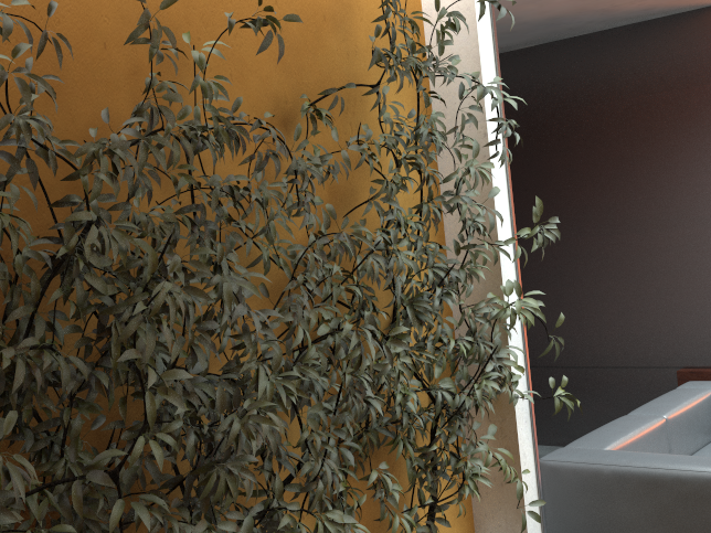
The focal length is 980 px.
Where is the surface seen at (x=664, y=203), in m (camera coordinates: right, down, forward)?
(2.12, -0.43, 6.77)

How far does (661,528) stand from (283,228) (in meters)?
2.10

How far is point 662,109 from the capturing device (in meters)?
6.71

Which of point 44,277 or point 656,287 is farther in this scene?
point 656,287

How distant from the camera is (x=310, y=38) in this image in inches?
137

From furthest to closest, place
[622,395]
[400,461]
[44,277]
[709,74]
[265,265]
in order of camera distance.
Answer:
[622,395]
[709,74]
[400,461]
[265,265]
[44,277]

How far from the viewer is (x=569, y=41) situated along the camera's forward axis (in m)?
7.08

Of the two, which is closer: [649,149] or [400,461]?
[400,461]

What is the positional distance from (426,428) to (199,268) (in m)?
1.69

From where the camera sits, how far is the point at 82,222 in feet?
7.53

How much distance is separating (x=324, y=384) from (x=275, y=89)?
104 centimetres

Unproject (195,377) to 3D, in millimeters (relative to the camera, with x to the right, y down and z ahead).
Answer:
(-410, 286, 2510)

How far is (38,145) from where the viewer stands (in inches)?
85.7

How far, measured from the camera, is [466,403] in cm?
344

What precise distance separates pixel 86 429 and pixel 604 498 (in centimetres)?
248

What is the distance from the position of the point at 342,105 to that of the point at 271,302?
73cm

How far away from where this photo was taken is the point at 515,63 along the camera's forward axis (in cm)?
735

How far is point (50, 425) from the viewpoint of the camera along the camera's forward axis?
2.34m

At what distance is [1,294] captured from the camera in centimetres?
246

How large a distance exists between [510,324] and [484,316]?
14 cm

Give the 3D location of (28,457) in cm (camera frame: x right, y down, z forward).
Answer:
(-84, 49, 250)

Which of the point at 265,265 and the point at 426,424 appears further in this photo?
the point at 426,424

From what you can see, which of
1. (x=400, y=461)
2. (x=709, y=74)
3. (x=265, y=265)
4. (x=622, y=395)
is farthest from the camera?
(x=622, y=395)
